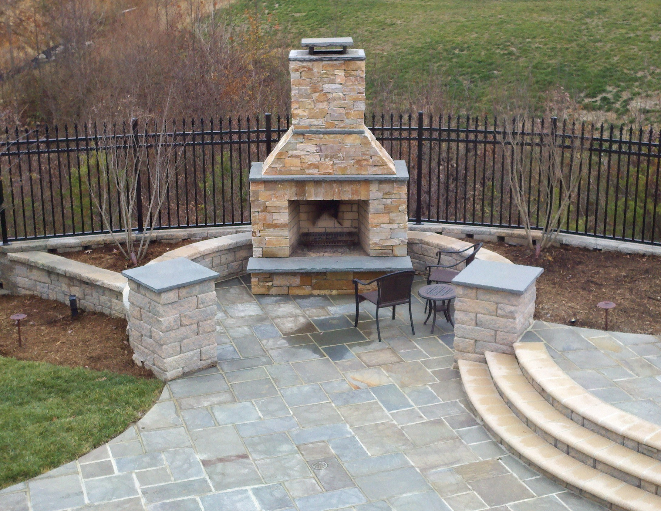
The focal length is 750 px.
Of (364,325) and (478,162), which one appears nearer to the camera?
(364,325)

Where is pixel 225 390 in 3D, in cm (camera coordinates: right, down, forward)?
(-109, 139, 776)

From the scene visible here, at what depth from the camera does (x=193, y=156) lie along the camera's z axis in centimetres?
1198

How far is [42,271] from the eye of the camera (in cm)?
1048

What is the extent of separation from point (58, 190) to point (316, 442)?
13200 millimetres

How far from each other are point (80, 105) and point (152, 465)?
22.6 meters

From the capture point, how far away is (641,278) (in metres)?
10.0

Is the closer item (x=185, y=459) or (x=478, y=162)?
(x=185, y=459)

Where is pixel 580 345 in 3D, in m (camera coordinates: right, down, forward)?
(2.67, 0.97, 8.04)

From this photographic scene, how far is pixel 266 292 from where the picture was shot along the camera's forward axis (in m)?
10.3

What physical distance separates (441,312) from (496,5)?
125 ft

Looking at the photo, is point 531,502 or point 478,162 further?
point 478,162

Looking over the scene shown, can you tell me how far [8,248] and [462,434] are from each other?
731cm

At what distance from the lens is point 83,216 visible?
1333 cm

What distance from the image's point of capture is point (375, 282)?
1021cm

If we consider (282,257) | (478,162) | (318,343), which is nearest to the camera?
(318,343)

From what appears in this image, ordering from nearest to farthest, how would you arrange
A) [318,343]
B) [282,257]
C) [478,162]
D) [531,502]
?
[531,502] < [318,343] < [282,257] < [478,162]

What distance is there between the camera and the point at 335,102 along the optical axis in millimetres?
9844

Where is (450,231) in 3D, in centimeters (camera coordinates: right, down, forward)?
(187, -37, 1173)

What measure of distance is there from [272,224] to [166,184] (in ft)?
6.99

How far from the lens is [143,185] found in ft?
45.4

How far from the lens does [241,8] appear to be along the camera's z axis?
41.9 m

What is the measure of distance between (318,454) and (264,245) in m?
4.26
